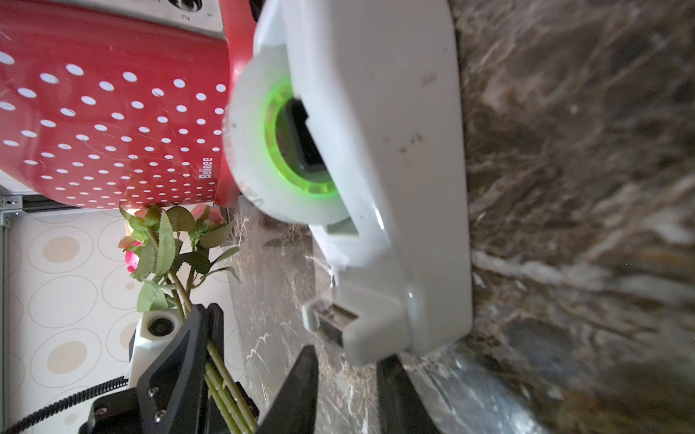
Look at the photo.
Operator: Looking at this photo, what's the depth of the pale roll at (x=259, y=157)? Reply in plain English.
Robot: The scene depth at the pale roll at (x=259, y=157) is 72 mm.
Operator: Depth estimate for the point at (x=304, y=254), please. Reply in plain English.
Robot: The z-distance from the camera to the point at (x=304, y=254) is 204 mm.
Operator: Depth reading at the point at (x=97, y=55)? Reply in plain English.
Robot: The distance between the camera and the point at (x=97, y=55) comes out to 130 mm.
Operator: Given the point at (x=108, y=115) and the point at (x=510, y=51), return the one farther from the camera. Reply in plain English.
Robot: Of the point at (x=108, y=115) and the point at (x=510, y=51), the one farther from the camera is the point at (x=108, y=115).
